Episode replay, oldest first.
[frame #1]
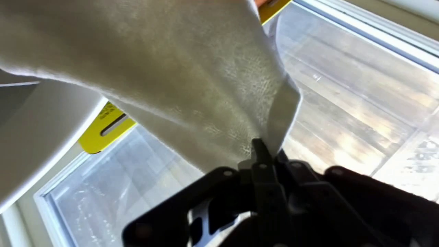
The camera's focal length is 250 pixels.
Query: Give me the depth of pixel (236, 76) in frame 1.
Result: Pixel (236, 76) in frame 1 sits about 16.7 cm away.
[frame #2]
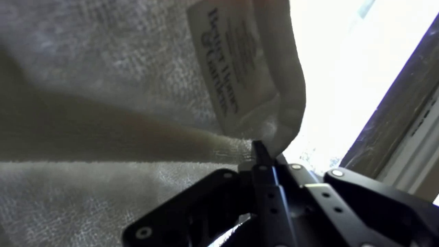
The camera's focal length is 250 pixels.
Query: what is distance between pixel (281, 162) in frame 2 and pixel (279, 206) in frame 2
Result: roughly 4.7 cm
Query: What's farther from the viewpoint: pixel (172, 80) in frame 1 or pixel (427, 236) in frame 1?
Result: It would be pixel (172, 80) in frame 1.
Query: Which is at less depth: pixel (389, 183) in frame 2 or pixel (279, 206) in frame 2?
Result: I'd say pixel (279, 206) in frame 2.
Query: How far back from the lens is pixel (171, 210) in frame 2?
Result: Pixel (171, 210) in frame 2 sits about 9.5 cm away.
